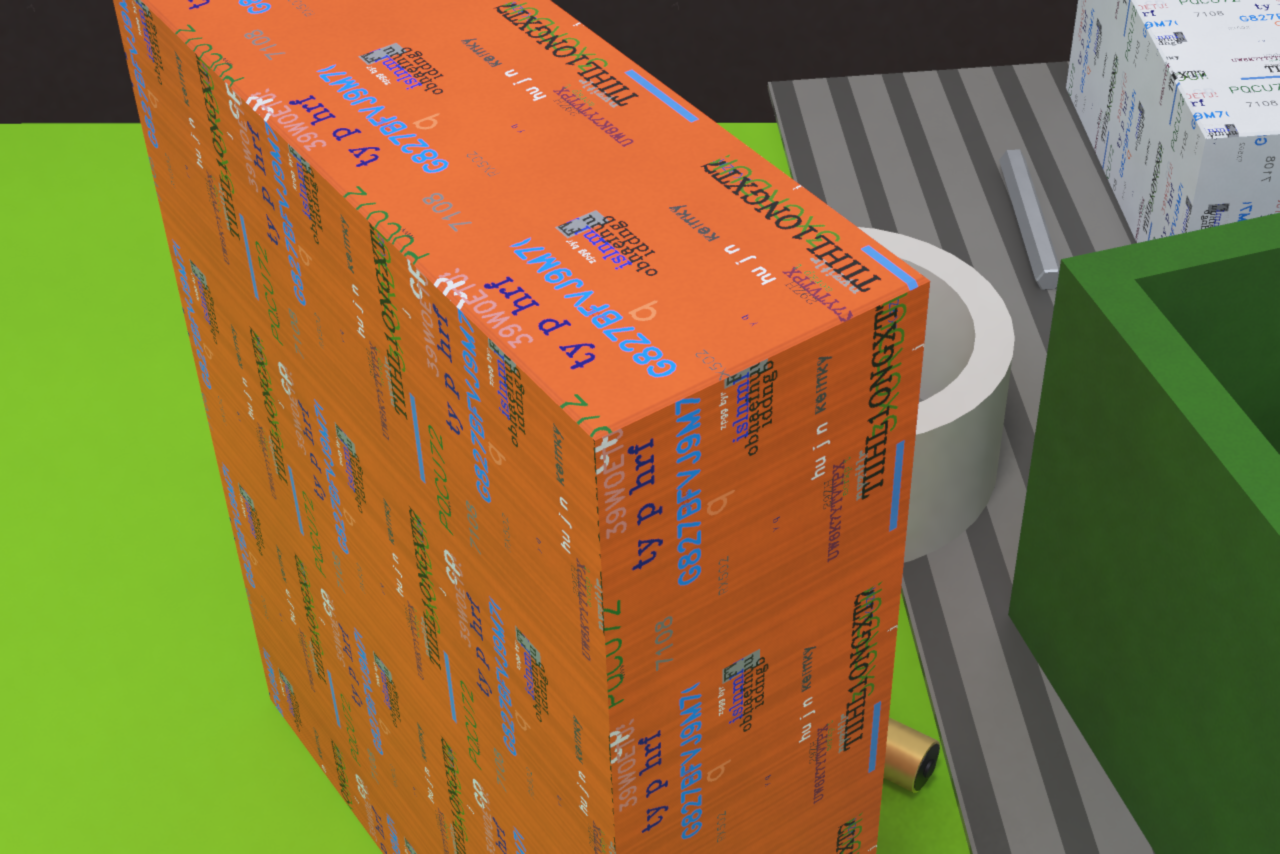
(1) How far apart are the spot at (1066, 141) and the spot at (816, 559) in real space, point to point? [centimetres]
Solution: ~42.2 cm
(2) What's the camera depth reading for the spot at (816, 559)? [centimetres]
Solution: ~32.1 cm
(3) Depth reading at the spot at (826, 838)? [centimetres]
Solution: ~37.7 cm
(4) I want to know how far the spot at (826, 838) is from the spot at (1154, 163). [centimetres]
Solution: ~33.0 cm
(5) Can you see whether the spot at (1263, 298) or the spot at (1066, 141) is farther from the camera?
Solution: the spot at (1066, 141)
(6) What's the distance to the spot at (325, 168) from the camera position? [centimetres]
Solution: ~32.2 cm
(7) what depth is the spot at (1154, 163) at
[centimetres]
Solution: ~63.2 cm
